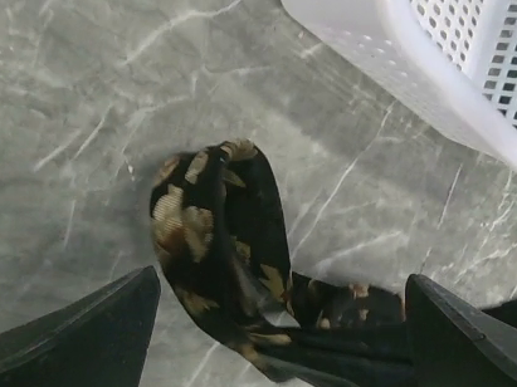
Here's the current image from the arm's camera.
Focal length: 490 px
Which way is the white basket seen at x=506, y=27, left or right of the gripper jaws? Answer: Right for the white basket seen at x=506, y=27.
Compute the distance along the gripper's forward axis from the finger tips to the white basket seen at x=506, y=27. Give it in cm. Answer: I'd say 26.7 cm.
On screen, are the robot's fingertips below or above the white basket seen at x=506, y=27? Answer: The robot's fingertips appear below the white basket seen at x=506, y=27 in the image.
